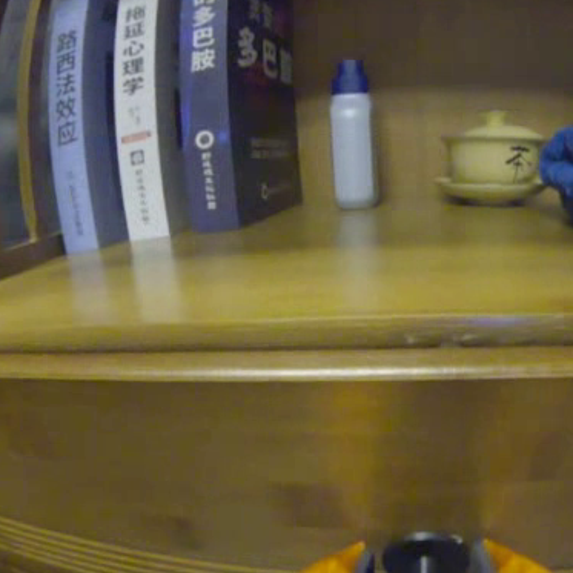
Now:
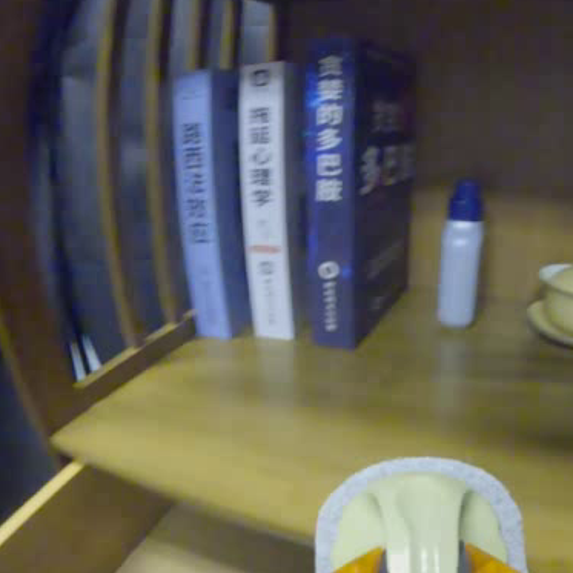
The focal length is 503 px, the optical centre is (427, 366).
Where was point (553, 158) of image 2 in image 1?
[433, 51]
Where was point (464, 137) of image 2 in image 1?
[340, 44]
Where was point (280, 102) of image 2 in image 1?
[156, 0]
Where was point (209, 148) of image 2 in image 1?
[82, 53]
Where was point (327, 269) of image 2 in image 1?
[204, 139]
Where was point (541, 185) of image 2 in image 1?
[425, 77]
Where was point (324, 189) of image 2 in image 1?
[198, 60]
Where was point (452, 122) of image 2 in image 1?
[326, 32]
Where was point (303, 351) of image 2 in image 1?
[182, 239]
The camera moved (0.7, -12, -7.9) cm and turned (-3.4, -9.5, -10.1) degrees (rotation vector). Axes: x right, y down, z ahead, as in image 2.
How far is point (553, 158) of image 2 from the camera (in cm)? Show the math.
In image 1: (433, 51)
Lens distortion: too large to triangulate
Depth ~ 42.8 cm
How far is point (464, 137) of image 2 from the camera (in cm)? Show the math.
In image 1: (340, 44)
Lens distortion: too large to triangulate
Depth ~ 43.7 cm
